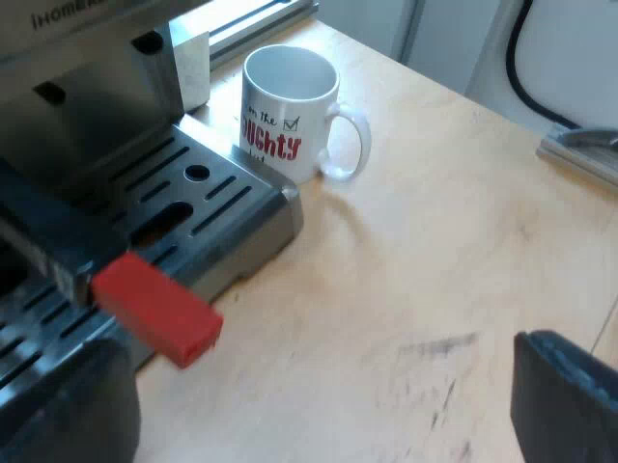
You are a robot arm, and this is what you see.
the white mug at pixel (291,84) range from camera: 529 millimeters
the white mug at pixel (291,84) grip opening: 102 millimeters
